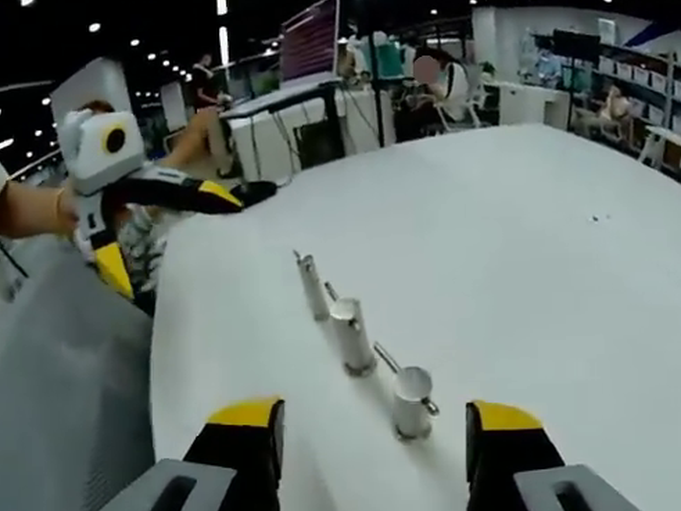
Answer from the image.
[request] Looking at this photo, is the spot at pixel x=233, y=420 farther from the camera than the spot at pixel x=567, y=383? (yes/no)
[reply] No
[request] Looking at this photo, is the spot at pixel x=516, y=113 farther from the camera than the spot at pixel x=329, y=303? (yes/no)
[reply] Yes
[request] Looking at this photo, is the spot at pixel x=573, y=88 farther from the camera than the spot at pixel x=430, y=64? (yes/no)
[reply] Yes
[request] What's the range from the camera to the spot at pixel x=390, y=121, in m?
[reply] 2.1 m
